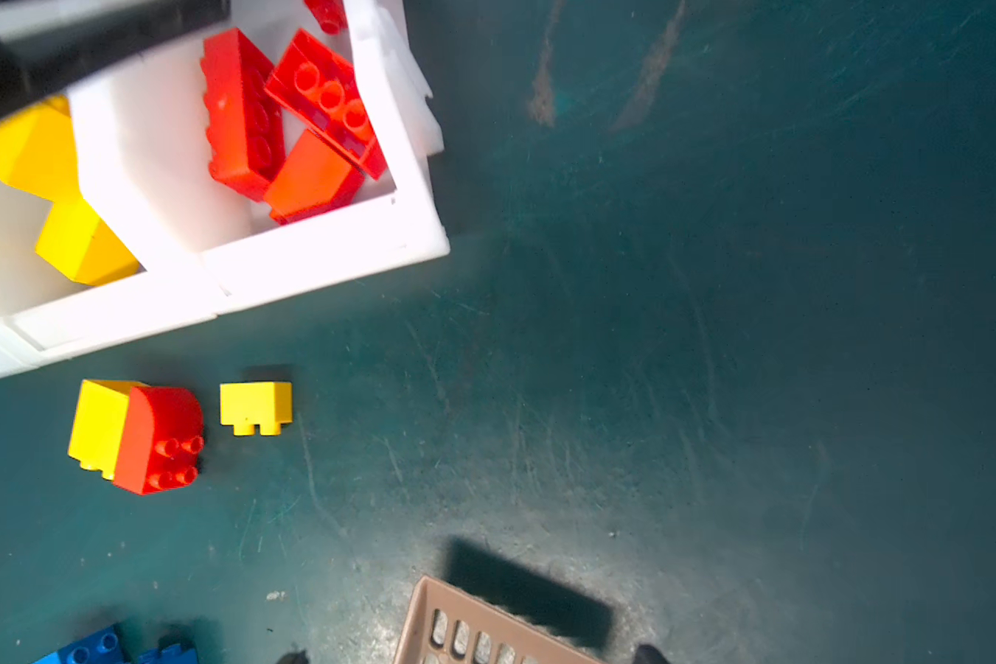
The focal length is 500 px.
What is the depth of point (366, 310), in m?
0.25
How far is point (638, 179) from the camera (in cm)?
21.4
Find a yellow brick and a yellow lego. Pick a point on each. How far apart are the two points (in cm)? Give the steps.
Yellow brick: pixel (103, 399), depth ≈ 25.4 cm
Yellow lego: pixel (251, 402), depth ≈ 24.8 cm
Offset across the image ≈ 7.8 cm
Depth offset = 25.4 - 24.8 = 0.6 cm
Distance = √(offset across the image² + depth offset²) = √(7.8² + 0.6²) = 7.8 cm
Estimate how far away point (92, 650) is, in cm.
27.3
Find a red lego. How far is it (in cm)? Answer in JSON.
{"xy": [245, 117], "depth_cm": 23.3}
